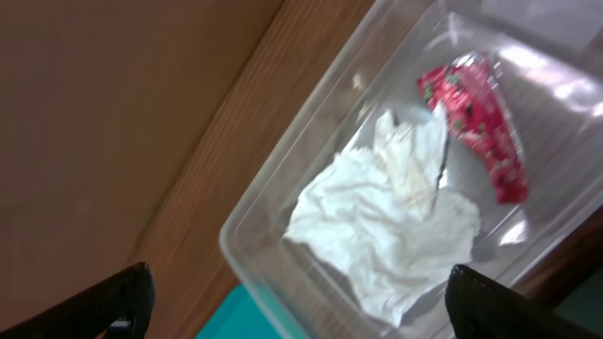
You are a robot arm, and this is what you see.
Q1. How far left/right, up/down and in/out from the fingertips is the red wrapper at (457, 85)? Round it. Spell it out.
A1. Right: fourteen centimetres, up: three centimetres, forward: twenty-one centimetres.

